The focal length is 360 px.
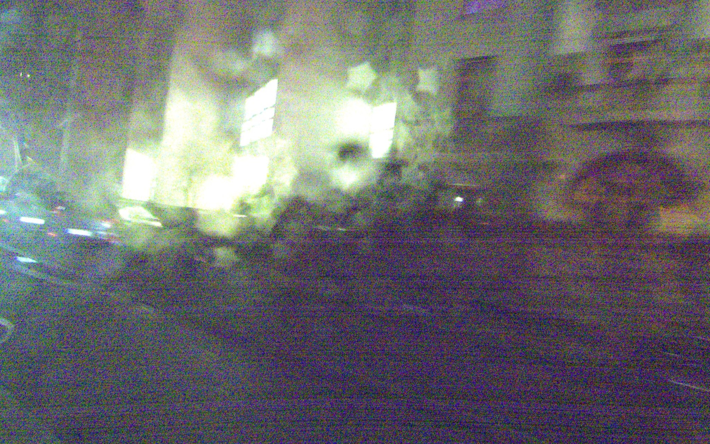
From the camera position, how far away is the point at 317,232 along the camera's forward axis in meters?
7.68

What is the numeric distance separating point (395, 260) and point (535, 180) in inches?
265

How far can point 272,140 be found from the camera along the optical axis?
16956 mm

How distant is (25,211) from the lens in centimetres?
1077

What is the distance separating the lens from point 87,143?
29279mm

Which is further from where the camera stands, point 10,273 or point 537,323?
point 10,273

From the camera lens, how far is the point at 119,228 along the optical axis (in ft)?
26.6

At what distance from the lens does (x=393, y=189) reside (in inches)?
313

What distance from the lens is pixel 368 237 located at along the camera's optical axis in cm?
724

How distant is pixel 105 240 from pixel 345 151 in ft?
39.2

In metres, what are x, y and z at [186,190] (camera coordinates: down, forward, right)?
(-2.08, 18.98, -8.84)

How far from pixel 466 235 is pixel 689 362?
3.24 metres

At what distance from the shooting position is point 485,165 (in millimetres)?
11710

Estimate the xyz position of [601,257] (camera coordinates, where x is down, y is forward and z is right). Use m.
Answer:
(0.35, 5.08, 3.41)

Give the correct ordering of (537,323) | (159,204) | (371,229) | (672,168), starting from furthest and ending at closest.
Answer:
1. (159,204)
2. (672,168)
3. (371,229)
4. (537,323)

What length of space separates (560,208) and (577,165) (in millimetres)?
1029

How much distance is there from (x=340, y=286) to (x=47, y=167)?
5014cm

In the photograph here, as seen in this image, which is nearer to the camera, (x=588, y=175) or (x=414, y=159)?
(x=588, y=175)

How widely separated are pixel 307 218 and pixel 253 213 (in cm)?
794

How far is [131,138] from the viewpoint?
969 inches

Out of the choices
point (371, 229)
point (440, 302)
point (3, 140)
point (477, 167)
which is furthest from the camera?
point (3, 140)

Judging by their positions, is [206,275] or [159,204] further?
[159,204]

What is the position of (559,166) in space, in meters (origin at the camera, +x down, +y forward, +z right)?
(-1.52, 8.85, 4.92)
